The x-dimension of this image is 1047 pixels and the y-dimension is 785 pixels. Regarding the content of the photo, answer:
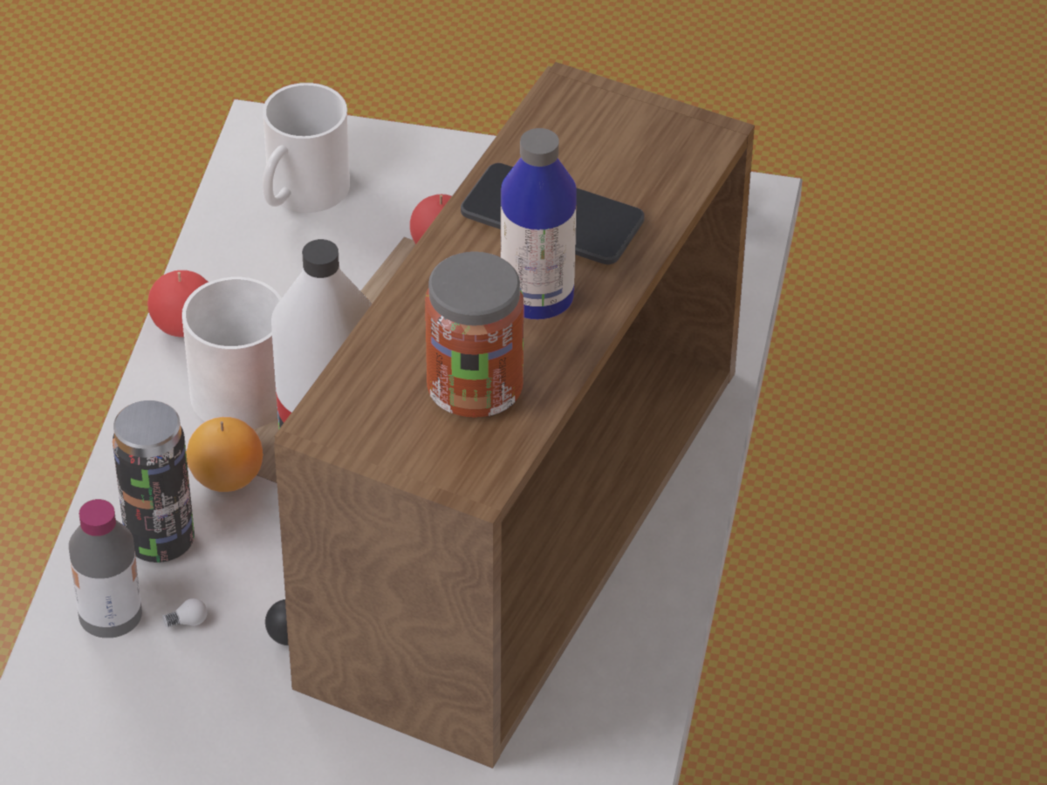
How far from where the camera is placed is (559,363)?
253.6 centimetres

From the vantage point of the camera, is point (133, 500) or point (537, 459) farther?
point (133, 500)

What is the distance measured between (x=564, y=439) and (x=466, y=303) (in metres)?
0.48

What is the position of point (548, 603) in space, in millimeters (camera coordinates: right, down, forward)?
(21, 181, 2743)

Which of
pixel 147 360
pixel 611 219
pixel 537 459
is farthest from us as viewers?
pixel 147 360

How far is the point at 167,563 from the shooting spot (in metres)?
2.79

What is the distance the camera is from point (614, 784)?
8.622ft

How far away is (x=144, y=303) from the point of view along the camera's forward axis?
12.746 feet

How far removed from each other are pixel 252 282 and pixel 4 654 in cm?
79.9

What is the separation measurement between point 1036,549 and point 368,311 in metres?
1.28

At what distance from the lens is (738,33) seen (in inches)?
167.19

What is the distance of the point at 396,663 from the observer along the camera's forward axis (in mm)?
2598

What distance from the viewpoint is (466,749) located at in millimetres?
2636

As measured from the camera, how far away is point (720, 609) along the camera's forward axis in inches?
139.97

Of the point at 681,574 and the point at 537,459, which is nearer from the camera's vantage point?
the point at 537,459

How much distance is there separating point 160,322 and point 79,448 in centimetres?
79.5

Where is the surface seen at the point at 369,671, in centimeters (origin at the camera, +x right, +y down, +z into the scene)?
(-12.6, 22.9, 262.3)
